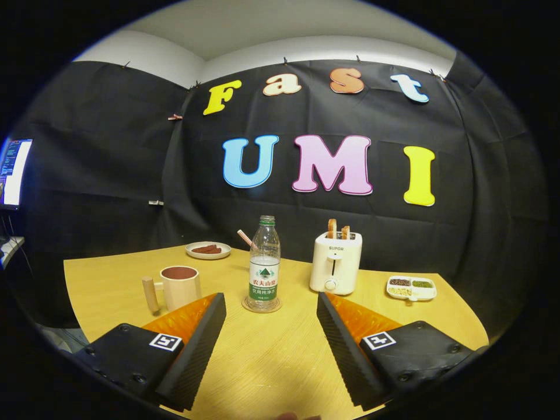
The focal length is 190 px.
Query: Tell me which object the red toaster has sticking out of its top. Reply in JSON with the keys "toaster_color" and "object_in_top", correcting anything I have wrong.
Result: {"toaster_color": "white or cream, not red", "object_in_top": "slices of bread"}
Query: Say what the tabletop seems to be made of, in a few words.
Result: Light-colored wood or wood laminate
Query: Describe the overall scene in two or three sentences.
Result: A fisheye view shows a light wooden table holding several items, including a mug, a bottle, a toaster and a couple of dishes of food. Behind it, dark fabric hangs on the walls with large colorful letters attached. The two jaws of a gripper reach in from the bottom of the view.
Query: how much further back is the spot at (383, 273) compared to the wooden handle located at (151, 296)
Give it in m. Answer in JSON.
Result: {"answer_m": 0.308}
